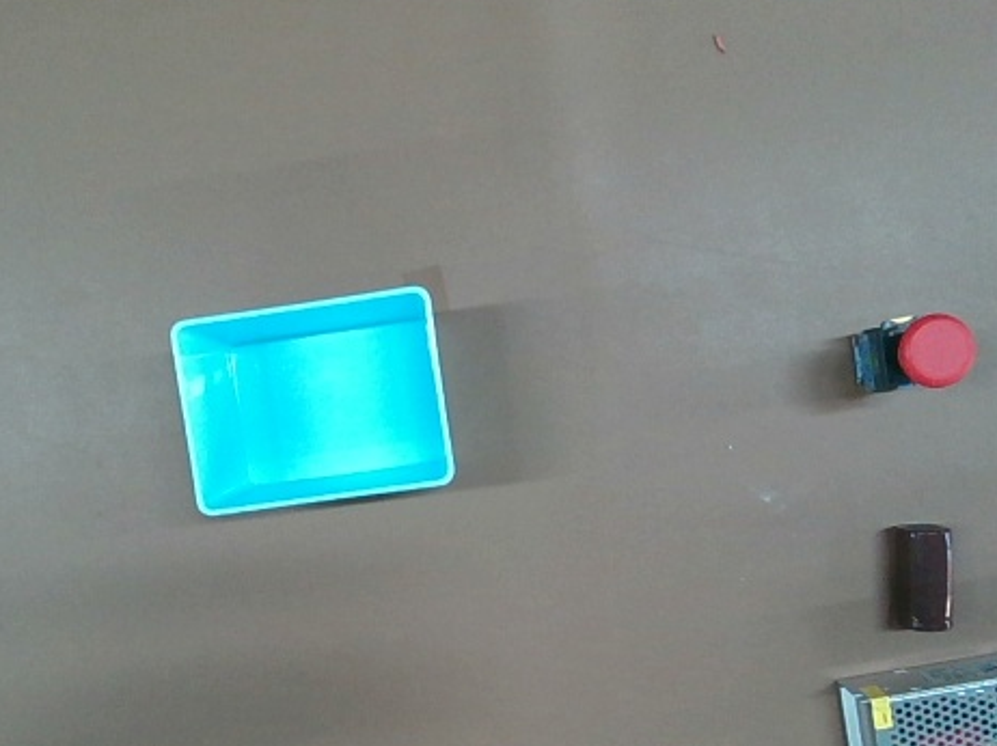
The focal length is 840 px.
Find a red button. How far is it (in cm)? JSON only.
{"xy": [939, 348], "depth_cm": 43.2}
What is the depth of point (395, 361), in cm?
51.9
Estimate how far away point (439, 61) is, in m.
0.506
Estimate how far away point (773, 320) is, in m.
0.509
